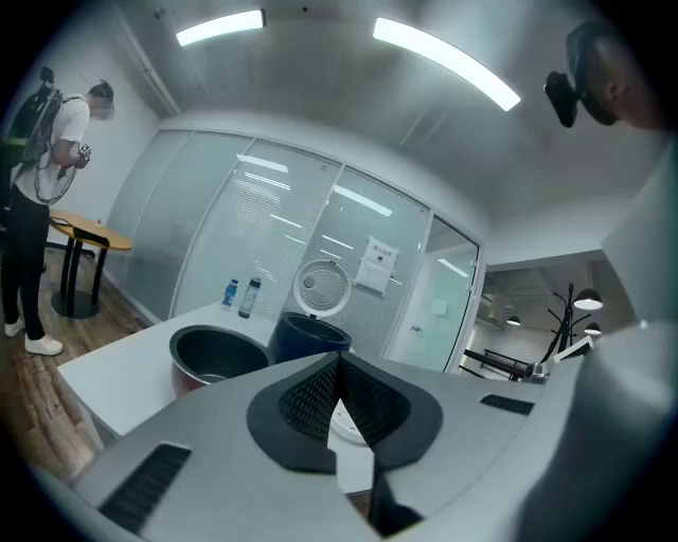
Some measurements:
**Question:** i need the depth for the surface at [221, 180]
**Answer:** The surface at [221, 180] is at a depth of 135.3 cm.

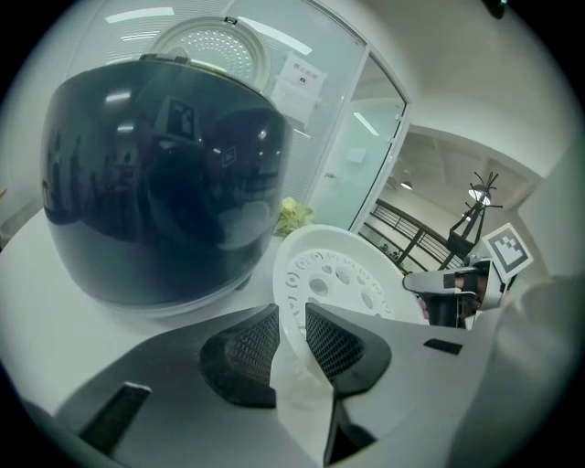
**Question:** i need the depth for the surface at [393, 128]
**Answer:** The surface at [393, 128] is at a depth of 122.3 cm.

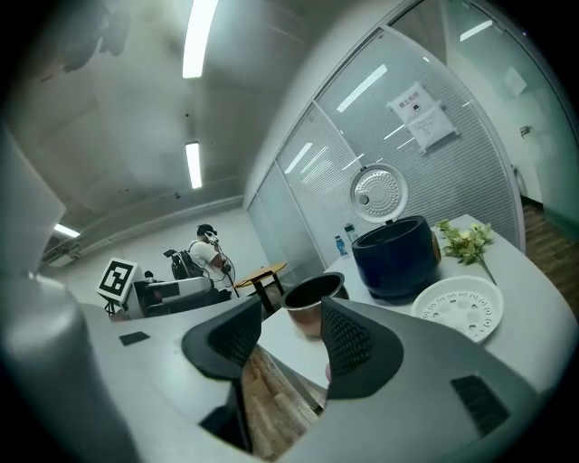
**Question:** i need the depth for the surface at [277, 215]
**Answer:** The surface at [277, 215] is at a depth of 265.9 cm.

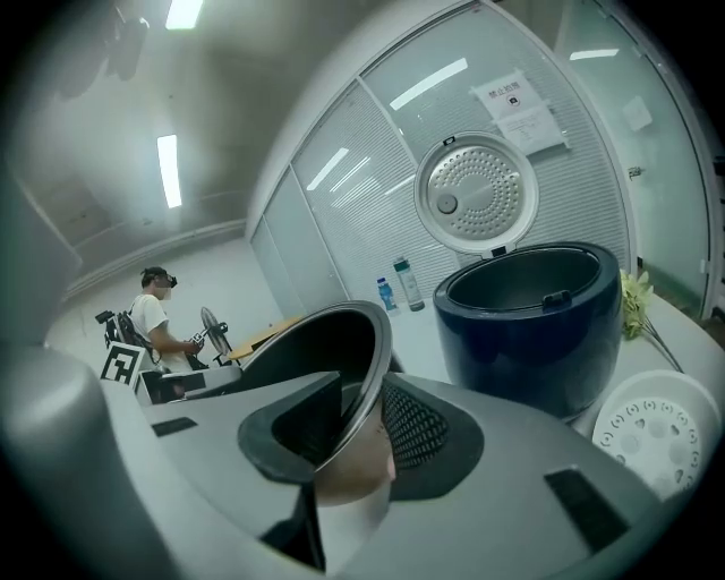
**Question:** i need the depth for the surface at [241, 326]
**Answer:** The surface at [241, 326] is at a depth of 284.5 cm.

